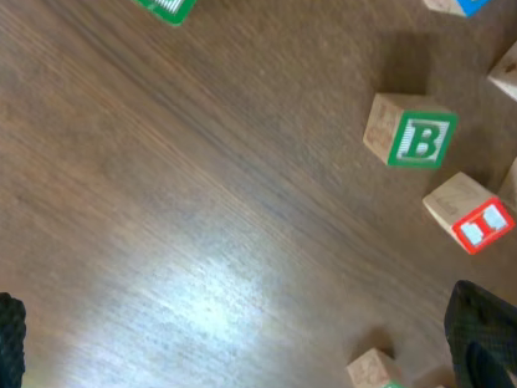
how much distance between gripper fingers and the green-edged cube @ column 411, row 126
Reply in plain English.

It measures 15 cm.

